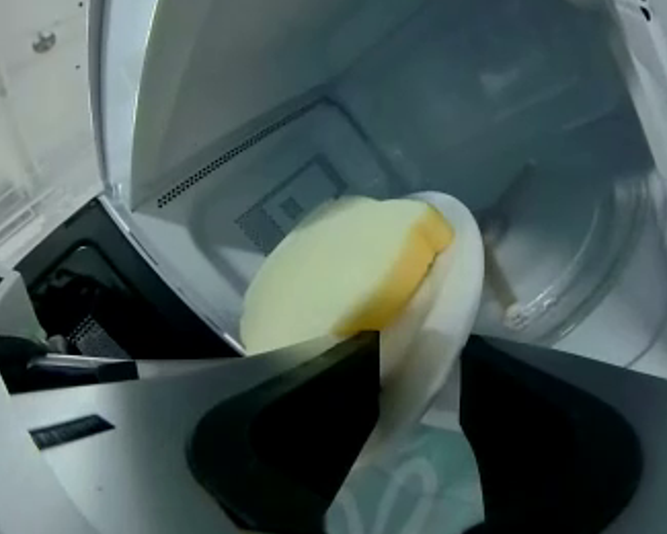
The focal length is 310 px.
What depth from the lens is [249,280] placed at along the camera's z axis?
0.966 feet

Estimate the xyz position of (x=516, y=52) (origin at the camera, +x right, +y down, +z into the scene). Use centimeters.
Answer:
(15.0, -17.9, 18.8)

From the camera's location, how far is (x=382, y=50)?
263 mm

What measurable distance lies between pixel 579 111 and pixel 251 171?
315 mm

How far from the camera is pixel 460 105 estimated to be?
260 mm

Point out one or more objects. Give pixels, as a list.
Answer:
- turntable [602, 251]
- plate [434, 327]

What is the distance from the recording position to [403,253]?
0.111 metres

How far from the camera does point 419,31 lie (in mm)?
228

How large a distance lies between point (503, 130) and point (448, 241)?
22.1 centimetres

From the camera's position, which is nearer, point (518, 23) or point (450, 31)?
point (518, 23)

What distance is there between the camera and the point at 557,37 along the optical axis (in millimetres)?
157

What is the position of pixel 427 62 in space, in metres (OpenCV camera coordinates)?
(0.085, -0.197, 0.247)

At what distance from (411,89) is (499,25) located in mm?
117

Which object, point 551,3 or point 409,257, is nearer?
point 409,257

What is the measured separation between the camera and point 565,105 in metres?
0.192

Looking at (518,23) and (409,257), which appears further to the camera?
(518,23)

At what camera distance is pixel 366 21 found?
21.7cm

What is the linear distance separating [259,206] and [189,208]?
6.9 cm
